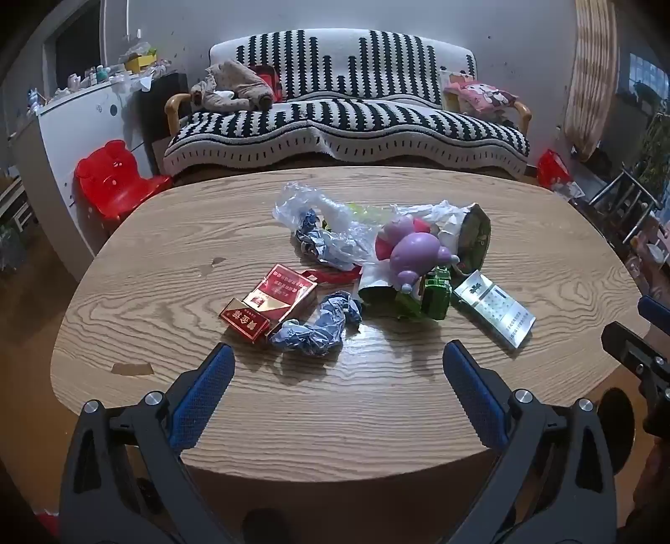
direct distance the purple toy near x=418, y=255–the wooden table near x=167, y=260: 14 inches.
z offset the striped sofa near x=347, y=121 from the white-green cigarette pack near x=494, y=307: 23 inches.
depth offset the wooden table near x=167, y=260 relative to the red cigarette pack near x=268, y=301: 3 inches.
